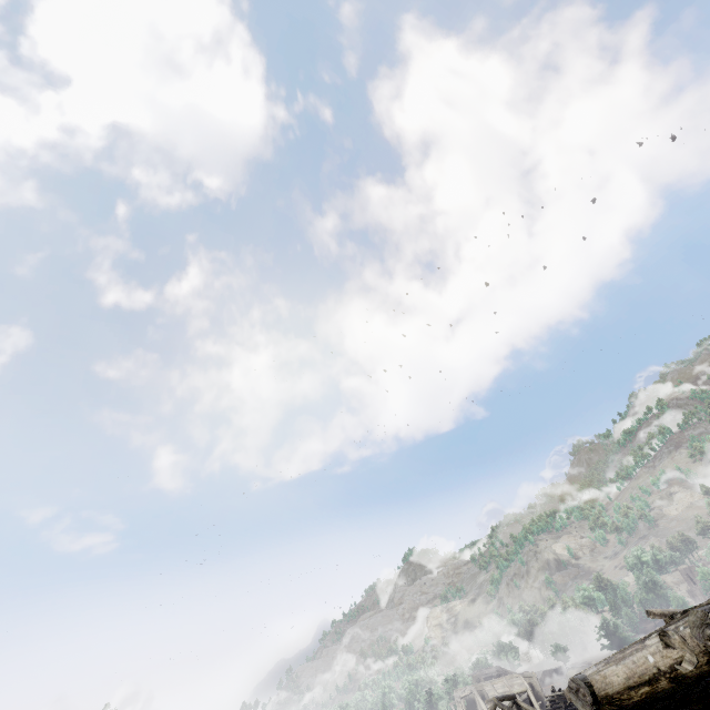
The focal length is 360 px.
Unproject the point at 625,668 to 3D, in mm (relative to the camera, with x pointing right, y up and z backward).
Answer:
(2953, -3426, -3881)

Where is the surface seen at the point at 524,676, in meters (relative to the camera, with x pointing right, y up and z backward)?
(24.81, -47.10, -52.06)

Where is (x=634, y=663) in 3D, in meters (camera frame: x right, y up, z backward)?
(3.00, -3.32, -3.81)

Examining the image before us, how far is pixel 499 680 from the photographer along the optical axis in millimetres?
51781

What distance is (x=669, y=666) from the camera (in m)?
3.55

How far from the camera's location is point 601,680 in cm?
406

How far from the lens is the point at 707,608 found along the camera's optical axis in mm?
3271

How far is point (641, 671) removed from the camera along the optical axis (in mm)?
3730

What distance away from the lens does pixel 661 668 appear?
3598 mm

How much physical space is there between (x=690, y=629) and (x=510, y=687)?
66.9 meters

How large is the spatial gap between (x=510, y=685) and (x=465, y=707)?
7.20m

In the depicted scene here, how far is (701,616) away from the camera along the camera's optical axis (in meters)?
3.23

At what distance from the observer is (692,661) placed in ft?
11.1

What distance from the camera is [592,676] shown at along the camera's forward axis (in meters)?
4.16
